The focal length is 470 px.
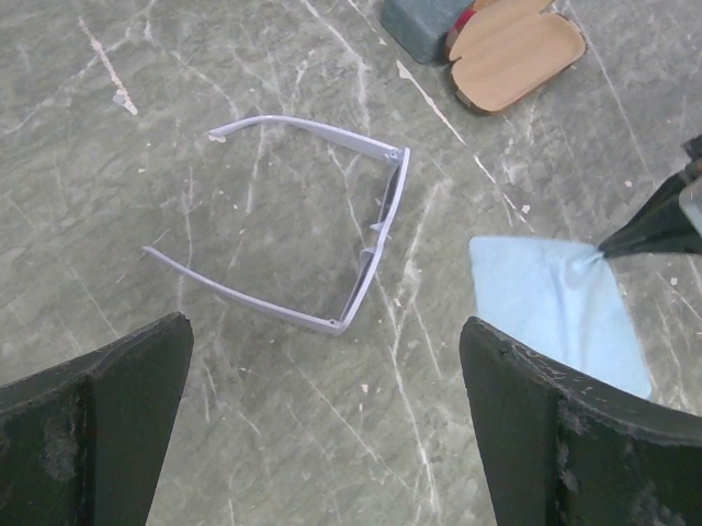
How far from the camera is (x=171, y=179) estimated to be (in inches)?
13.88

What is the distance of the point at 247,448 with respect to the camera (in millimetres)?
301

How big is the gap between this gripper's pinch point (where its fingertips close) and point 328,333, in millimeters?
189

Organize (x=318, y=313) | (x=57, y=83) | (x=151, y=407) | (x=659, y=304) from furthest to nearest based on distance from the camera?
(x=659, y=304) > (x=57, y=83) > (x=318, y=313) > (x=151, y=407)

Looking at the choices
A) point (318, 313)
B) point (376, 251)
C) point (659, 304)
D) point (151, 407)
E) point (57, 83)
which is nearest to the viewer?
point (151, 407)

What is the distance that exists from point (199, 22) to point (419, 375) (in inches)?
13.61

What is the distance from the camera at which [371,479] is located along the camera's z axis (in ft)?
1.013

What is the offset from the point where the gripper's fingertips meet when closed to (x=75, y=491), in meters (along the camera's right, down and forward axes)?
(-0.041, 0.023, -0.066)

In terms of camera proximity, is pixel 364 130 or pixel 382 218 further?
pixel 364 130

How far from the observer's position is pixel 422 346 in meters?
0.345

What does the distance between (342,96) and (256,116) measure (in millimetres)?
80

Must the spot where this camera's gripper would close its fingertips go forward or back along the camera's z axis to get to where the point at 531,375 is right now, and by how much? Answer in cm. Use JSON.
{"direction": "back", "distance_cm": 5.5}

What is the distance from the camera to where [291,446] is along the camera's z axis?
307mm

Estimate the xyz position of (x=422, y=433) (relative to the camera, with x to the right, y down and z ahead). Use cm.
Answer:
(4.9, 11.7, 32.5)

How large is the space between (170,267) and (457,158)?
0.250m

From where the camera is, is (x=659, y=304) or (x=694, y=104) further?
(x=694, y=104)

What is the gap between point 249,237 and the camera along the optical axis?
349mm

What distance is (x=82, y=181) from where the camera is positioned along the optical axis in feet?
1.113

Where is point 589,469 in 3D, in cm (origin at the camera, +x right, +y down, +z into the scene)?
(3.6, 3.1, 7.2)

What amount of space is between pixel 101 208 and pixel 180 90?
0.117 metres

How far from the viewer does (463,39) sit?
413 mm

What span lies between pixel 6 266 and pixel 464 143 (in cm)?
36.2

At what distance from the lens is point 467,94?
412 mm

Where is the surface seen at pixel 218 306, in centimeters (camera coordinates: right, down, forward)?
(-9.2, 3.0, 32.8)

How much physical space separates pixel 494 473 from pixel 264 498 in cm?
22.1

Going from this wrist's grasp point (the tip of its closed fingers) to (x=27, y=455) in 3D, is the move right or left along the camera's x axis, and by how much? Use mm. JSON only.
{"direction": "left", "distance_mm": 41}

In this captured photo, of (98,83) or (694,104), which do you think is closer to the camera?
(98,83)
